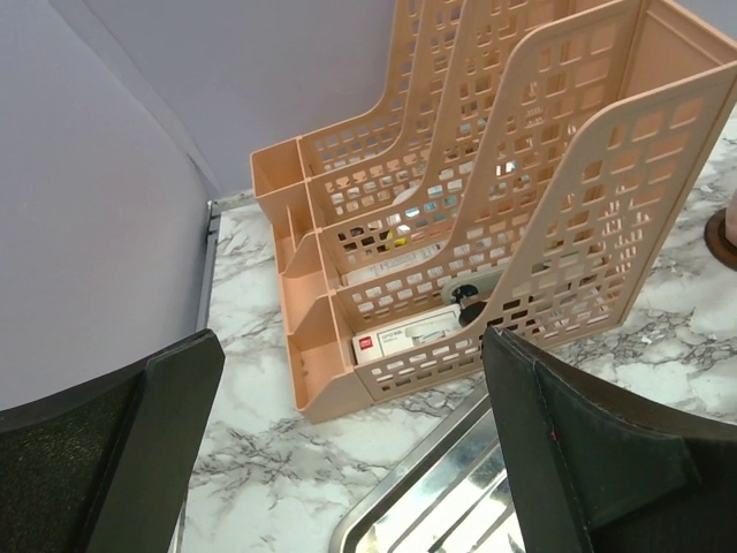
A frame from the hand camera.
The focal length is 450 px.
Query: What depth would a depth sensor at the camera report for the spot at [428, 17] (inches)? No need to be exact.
Result: The spot at [428, 17] has a depth from the camera of 16 inches.
Query: Work out which of the spot at [622, 389] and the spot at [637, 266] is closer to the camera.
Result: Looking at the spot at [622, 389] and the spot at [637, 266], what sits nearer the lens is the spot at [622, 389].
Query: Could you check if the spot at [198, 371] is closer to the camera than 9 inches? Yes or no?
Result: Yes.
Query: Is the spot at [584, 149] further away from the camera than the spot at [413, 419]? Yes or no?
Result: No.
Query: What's the straight distance from the spot at [413, 419] over to the spot at [198, 371] (inches)? No need to be exact.
Result: Going straight from the spot at [413, 419] to the spot at [198, 371] covers 13 inches.
Query: Say the depth of the spot at [465, 463]. Use inches. No need to be exact.
Result: The camera sees the spot at [465, 463] at a depth of 16 inches.
Query: I'm wondering how far the spot at [428, 17] is from the spot at [622, 389]. Use inches. No need to be exact.
Result: Measured in 3D, the distance from the spot at [622, 389] to the spot at [428, 17] is 16 inches.
Query: how far is the spot at [584, 149] from the spot at [465, 463] in real life
Use inches. No need to be exact.
Result: Straight-line distance, the spot at [465, 463] to the spot at [584, 149]: 11 inches.
